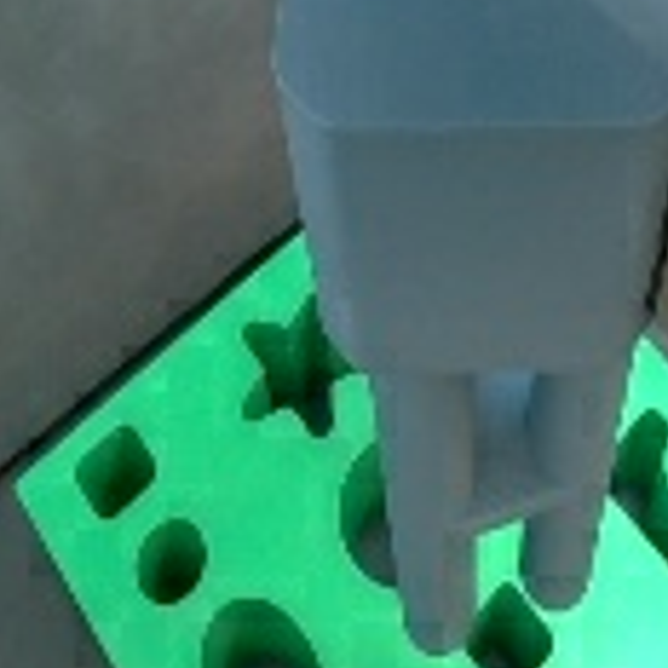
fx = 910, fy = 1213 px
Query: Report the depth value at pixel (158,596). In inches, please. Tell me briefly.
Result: 15.0 inches.
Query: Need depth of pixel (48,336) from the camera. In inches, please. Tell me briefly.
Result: Estimated at 17.0 inches.
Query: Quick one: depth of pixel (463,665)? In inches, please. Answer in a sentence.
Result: I'd estimate 13.0 inches.
